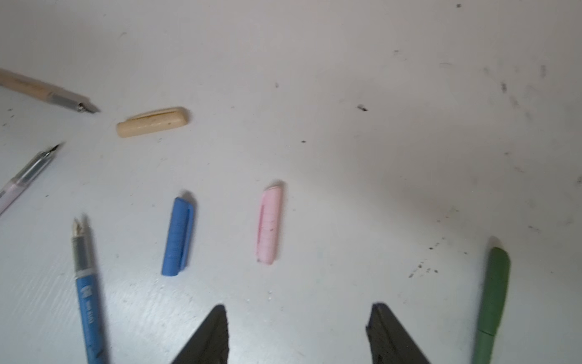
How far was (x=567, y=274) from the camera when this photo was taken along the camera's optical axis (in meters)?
0.215

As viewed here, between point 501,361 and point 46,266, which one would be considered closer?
point 501,361

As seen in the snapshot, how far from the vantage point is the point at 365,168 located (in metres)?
0.235

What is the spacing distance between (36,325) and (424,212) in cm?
32.9

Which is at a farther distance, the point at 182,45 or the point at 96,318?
the point at 182,45

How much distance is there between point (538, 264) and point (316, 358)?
0.187 meters

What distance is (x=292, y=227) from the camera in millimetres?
235

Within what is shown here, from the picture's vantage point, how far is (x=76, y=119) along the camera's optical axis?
0.260 m

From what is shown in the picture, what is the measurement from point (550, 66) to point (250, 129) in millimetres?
268

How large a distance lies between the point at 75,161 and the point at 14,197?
5.6cm

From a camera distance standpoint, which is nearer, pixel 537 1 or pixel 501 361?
pixel 501 361

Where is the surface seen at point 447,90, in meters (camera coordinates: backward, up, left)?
(-0.236, 0.076, -0.137)

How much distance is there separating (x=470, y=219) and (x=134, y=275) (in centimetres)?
27.9

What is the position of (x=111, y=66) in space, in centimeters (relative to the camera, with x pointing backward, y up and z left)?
(-26.3, 10.2, 16.9)

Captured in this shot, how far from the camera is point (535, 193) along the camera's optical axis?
0.222 m

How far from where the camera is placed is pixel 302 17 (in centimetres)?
25.3

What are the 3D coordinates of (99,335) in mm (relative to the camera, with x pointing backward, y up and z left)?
(-236, -113, 151)

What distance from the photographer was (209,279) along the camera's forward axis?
0.237 meters

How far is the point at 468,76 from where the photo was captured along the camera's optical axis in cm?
23.5

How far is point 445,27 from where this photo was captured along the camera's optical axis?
0.241m

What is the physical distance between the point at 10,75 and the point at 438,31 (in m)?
0.404
